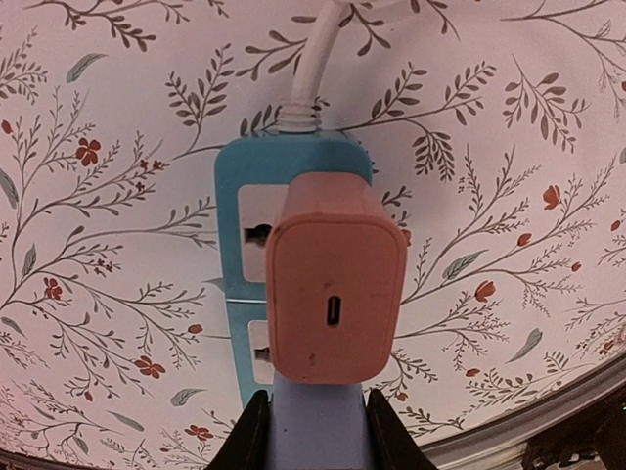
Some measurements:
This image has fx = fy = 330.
**Question:** What's the z-distance of the point at (136,442) from the camera?
**Answer:** It's about 7.8 inches away.

**Question:** Distance from camera: which is greater, the point at (284,231) or the point at (502,47)?
**Answer:** The point at (502,47) lies farther out.

**Question:** Say the depth of the point at (560,247).
**Answer:** The point at (560,247) sits about 5.6 inches away.

**Question:** Please give distance of the point at (502,47) from the point at (284,231).
**Answer:** Roughly 4.8 inches.

